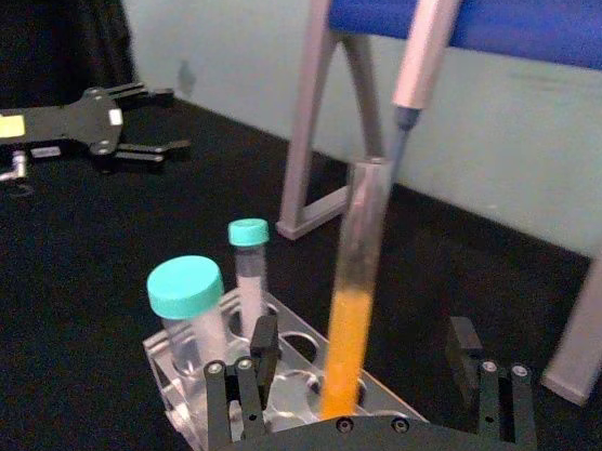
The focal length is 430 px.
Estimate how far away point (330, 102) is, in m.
0.586
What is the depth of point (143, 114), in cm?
77.8
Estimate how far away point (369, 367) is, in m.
0.310
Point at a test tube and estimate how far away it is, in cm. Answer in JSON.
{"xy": [369, 194], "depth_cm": 18.2}
